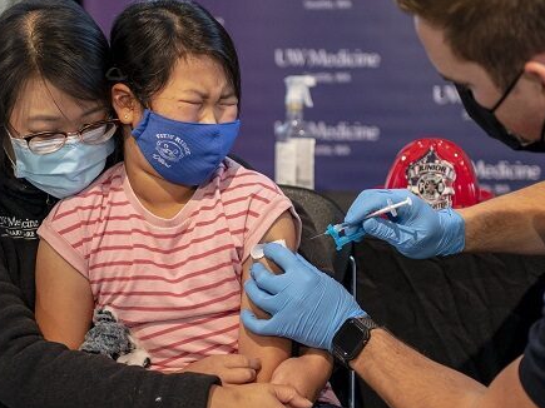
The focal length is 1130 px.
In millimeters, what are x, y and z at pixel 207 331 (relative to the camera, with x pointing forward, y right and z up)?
(1874, -108, -211)

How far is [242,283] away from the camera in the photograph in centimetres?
188

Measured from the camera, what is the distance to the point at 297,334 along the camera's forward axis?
1762mm

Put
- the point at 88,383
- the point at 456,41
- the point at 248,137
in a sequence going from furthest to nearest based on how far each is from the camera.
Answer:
the point at 248,137
the point at 88,383
the point at 456,41

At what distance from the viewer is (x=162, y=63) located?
72.3 inches

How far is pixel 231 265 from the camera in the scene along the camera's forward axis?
187 centimetres

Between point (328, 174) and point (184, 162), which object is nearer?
point (184, 162)

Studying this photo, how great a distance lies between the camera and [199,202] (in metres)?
1.90

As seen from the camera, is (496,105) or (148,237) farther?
(148,237)

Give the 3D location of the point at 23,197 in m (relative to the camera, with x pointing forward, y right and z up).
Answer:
(1.92, -0.43, 0.01)

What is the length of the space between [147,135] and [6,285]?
1.09 ft

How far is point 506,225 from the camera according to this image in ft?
6.76

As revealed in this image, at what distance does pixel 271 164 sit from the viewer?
4744mm

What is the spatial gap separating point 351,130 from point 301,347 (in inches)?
115

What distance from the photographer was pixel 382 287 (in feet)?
7.47

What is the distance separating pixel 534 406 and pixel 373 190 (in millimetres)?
666

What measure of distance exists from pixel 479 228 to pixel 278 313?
52 cm

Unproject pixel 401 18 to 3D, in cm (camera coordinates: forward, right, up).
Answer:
(459, 53, 76)

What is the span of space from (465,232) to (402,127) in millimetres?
2608

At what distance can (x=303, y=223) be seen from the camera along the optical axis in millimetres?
1996

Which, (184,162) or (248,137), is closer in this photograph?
(184,162)

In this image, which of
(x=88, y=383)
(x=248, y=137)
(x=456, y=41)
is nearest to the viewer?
(x=456, y=41)

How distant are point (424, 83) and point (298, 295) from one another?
9.87 feet
